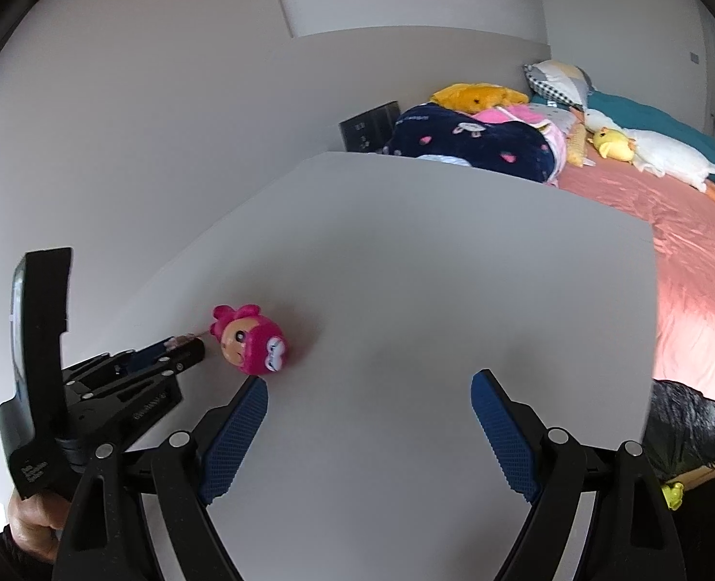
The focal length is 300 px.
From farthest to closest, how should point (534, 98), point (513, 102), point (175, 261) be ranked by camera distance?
point (534, 98) → point (513, 102) → point (175, 261)

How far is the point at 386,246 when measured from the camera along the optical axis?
247 mm

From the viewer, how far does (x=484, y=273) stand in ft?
0.66

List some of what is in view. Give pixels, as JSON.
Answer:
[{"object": "pink sheet", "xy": [695, 262]}, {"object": "black trash bag", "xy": [695, 427]}]

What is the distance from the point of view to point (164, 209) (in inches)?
12.45

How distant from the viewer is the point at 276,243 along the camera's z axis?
29.5 cm

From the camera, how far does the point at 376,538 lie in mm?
104

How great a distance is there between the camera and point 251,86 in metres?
0.33

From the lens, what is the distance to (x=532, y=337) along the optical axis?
0.513 feet

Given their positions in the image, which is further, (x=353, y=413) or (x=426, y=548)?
(x=353, y=413)

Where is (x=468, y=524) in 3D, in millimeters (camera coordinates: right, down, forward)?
(50, 109, 98)

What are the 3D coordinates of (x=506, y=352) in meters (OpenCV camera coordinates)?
(0.087, 0.036, 0.155)

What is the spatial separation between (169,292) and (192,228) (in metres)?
0.11

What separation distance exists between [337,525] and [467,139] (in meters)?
0.49

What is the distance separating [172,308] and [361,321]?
0.693ft

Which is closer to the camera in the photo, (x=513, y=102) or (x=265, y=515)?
(x=265, y=515)

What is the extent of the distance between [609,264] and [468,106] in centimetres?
52.6

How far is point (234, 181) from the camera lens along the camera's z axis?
38.1cm
